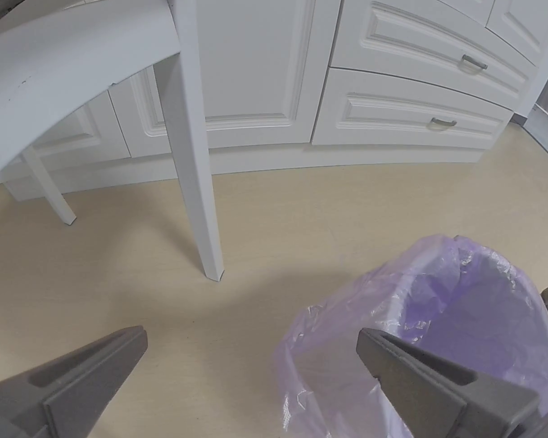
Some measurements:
camera proximity the spot at pixel (131, 337) vs the spot at pixel (216, 328):
the spot at pixel (131, 337)
camera proximity the spot at pixel (223, 415) vs the spot at pixel (189, 134):
the spot at pixel (189, 134)
camera proximity the spot at pixel (261, 198) vs the spot at pixel (120, 288):
the spot at pixel (120, 288)
estimated 3D distance, the spot at pixel (131, 337) to the spot at pixel (223, 415):
0.29 m
